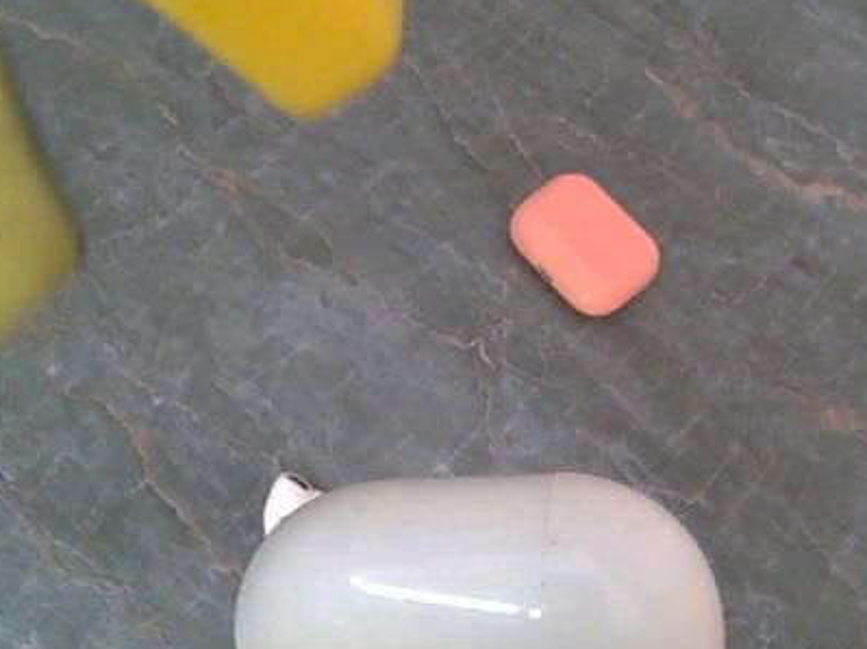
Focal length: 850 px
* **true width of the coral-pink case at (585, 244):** 6.0 cm
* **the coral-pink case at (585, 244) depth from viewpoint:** 34.3 cm
